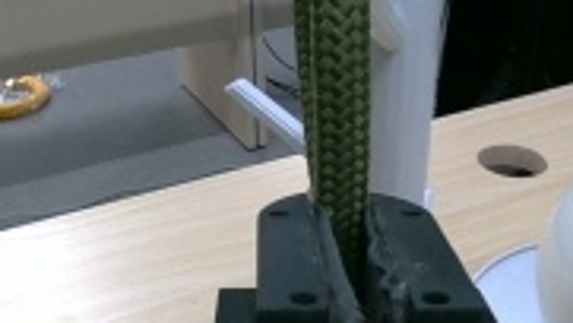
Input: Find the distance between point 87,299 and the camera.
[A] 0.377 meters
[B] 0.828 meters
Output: [A]
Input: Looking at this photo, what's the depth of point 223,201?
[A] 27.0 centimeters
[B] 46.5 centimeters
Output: [B]
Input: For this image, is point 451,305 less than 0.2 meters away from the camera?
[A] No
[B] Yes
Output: [B]
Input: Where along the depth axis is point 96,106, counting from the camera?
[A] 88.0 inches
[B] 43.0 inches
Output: [A]
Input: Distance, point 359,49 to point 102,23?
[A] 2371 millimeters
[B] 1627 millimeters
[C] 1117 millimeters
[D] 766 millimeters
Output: [B]
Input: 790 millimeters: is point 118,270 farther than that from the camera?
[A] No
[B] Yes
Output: [A]
